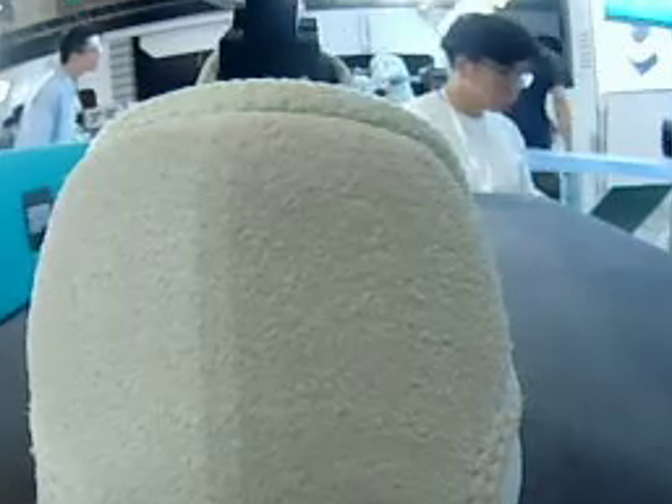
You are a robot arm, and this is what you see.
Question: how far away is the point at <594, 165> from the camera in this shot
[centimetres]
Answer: Approximately 195.4 centimetres.

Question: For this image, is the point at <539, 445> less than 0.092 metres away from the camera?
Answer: No

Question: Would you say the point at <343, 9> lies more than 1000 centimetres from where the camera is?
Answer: No

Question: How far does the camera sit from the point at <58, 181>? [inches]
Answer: The camera is 19.9 inches from the point at <58, 181>.

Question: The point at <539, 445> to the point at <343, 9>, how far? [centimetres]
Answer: Approximately 557.3 centimetres.

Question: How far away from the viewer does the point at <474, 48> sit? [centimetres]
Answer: The camera is 123.6 centimetres from the point at <474, 48>.

